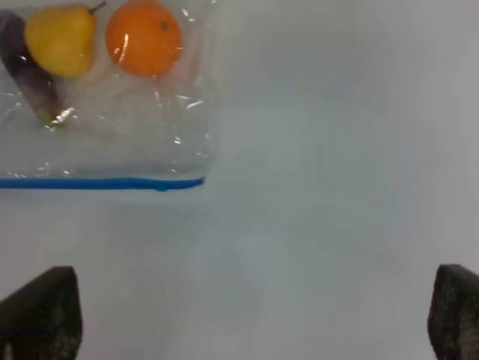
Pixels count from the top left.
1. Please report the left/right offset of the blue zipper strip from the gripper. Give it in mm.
119 mm left
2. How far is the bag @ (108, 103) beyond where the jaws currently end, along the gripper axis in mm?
approx. 396 mm
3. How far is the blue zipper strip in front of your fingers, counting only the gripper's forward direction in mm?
approx. 330 mm
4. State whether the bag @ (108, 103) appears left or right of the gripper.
left
